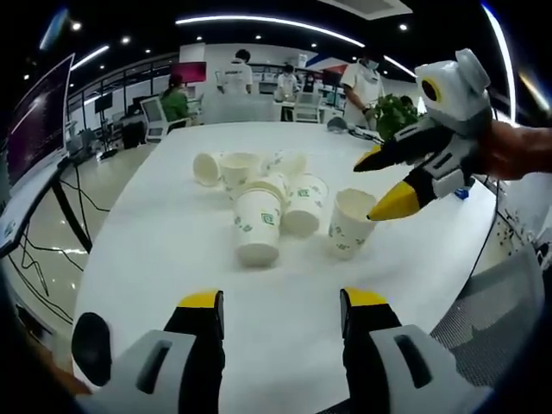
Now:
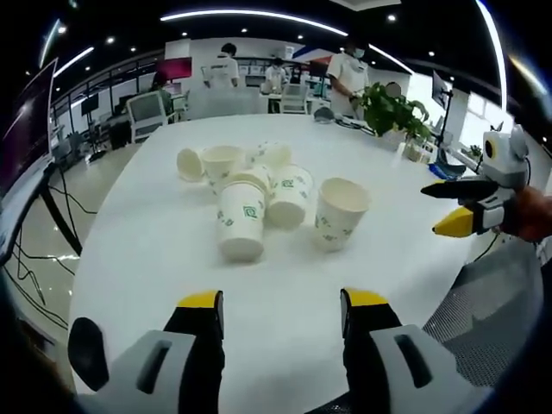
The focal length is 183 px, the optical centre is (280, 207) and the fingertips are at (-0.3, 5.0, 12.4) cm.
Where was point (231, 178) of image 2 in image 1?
[248, 185]
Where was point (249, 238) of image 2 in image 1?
[266, 244]
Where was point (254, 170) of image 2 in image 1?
[271, 178]
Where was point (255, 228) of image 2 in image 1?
[272, 235]
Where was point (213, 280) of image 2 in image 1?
[225, 284]
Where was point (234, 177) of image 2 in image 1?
[251, 184]
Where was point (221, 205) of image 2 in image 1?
[238, 211]
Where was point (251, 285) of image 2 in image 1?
[265, 289]
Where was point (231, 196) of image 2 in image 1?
[249, 202]
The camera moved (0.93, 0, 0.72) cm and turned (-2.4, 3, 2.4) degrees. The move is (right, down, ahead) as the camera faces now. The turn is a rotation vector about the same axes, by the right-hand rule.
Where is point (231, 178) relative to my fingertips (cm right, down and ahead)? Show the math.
In image 1: (248, 185)
Lens distortion: small
Corrected for the turn = (248, 185) rotated by (2.4, -3, -2.4) degrees = (237, 178)
Disparity in x = 237 - 231 = 6 px, too small to triangulate
Depth by eye ≈ 26.2 cm
Right of the camera ≈ -7.3 cm
Down from the camera ≈ -4.3 cm
From the fingertips = (right, down, depth) - fingertips = (-7.3, -4.3, 26.2) - (-0.3, 5.0, 12.4) = (-7.0, -9.3, 13.8) cm
Between the fingers? no
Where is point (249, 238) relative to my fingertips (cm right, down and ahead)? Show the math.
In image 1: (266, 244)
Lens distortion: small
Corrected for the turn = (266, 244) rotated by (2.4, -3, -2.4) degrees = (258, 237)
Disparity in x = 258 - 249 = 9 px, too small to triangulate
Depth by eye ≈ 19.6 cm
Right of the camera = (x - centre x) · depth / focal length = (249 - 280) · 19.6 / 183 = -3.3 cm
Down from the camera = (y - centre y) · depth / focal length = (238 - 207) · 19.6 / 183 = 3.3 cm
From the fingertips = (right, down, depth) - fingertips = (-3.3, 3.3, 19.6) - (-0.3, 5.0, 12.4) = (-3.0, -1.7, 7.2) cm
Between the fingers? no
